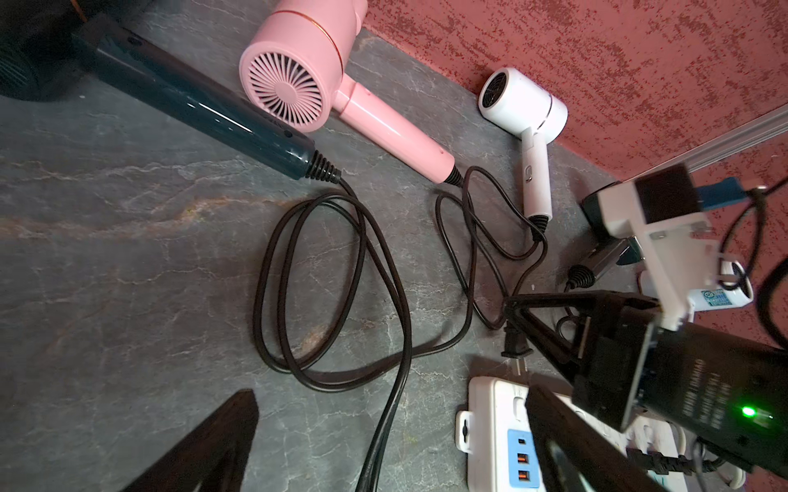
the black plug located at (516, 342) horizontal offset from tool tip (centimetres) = right by 12.0
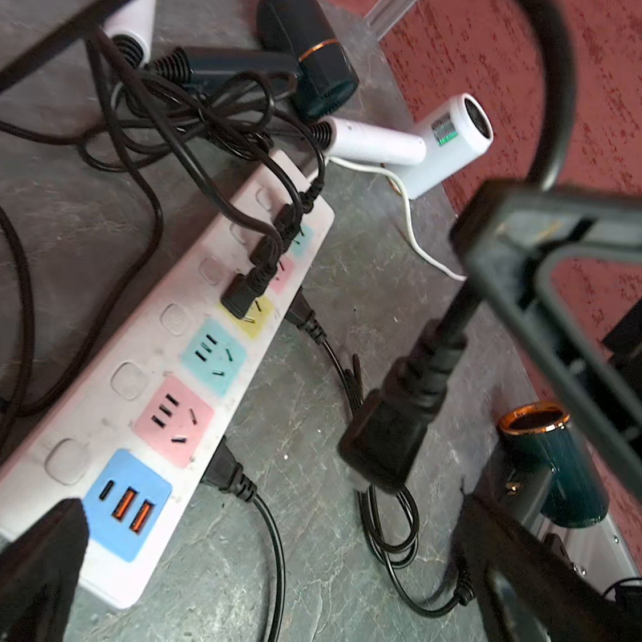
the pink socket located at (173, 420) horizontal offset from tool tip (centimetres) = left by 5.2
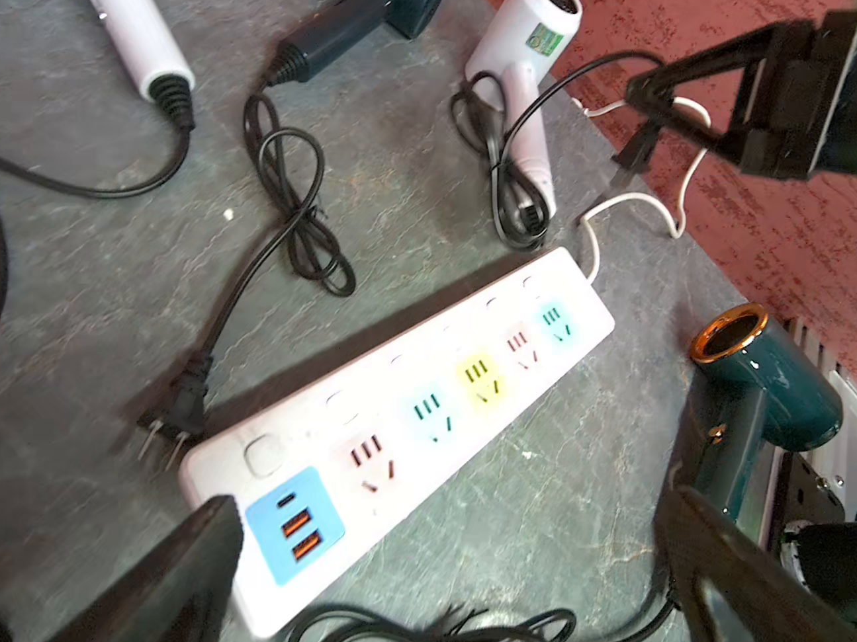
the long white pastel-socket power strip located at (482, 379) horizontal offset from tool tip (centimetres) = right by 1.9
